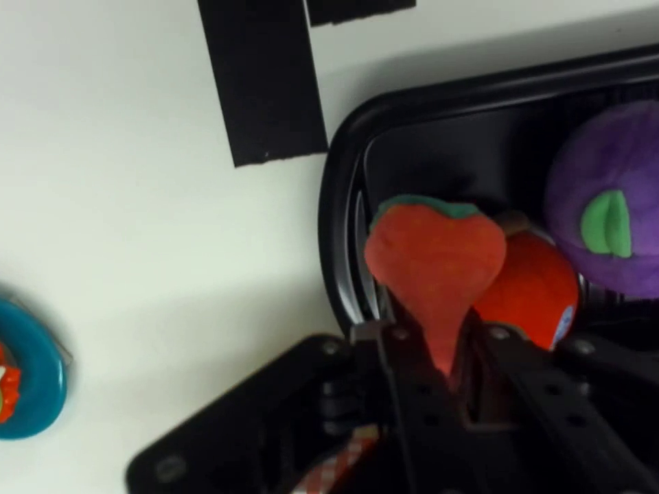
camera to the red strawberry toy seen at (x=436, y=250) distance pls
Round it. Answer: 0.16 m
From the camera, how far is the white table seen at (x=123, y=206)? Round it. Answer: 0.28 m
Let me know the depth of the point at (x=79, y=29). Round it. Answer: 0.25 m
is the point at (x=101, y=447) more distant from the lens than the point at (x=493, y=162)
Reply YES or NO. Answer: YES
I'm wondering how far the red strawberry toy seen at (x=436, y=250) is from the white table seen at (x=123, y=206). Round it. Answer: 0.19 m
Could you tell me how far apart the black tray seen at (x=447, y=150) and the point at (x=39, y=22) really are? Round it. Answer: 0.21 m
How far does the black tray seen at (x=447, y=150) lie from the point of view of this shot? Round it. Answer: 0.25 m
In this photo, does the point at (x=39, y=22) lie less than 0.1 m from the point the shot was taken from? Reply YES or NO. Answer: NO
